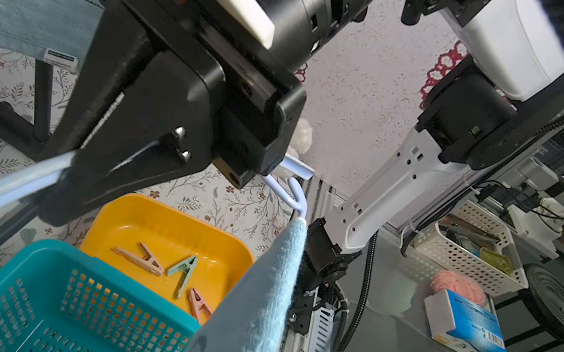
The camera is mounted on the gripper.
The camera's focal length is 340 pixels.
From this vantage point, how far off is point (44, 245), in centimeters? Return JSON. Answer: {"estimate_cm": 33.3}
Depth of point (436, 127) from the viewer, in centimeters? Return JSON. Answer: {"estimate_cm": 42.1}
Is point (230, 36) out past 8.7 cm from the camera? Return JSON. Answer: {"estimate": true}
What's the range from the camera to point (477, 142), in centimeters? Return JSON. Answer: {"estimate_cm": 38.8}
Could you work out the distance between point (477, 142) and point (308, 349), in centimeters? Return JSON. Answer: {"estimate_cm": 37.2}
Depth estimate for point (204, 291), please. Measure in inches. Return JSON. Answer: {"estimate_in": 20.1}
